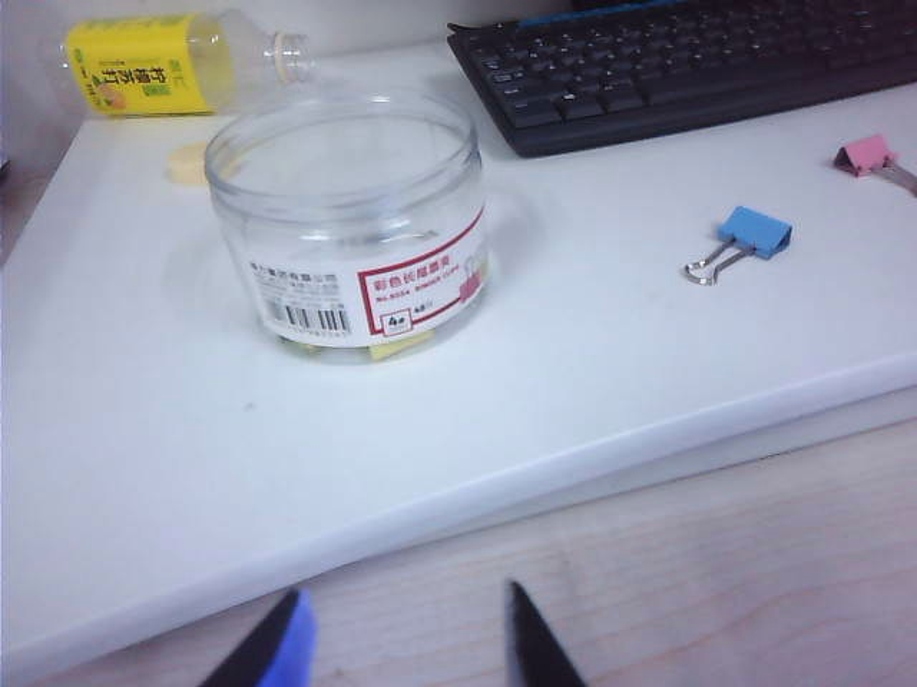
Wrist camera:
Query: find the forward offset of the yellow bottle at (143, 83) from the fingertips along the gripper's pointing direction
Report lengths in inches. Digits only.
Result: 15.2
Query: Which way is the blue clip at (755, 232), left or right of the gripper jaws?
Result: right
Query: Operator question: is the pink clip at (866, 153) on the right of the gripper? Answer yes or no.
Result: Yes.
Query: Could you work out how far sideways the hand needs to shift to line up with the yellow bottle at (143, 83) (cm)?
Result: left 20.6
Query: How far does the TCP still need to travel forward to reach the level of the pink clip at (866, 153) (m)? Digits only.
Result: 0.254
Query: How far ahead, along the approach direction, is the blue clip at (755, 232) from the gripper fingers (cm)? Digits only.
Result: 20.0
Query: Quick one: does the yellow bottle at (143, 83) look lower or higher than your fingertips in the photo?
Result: Higher.
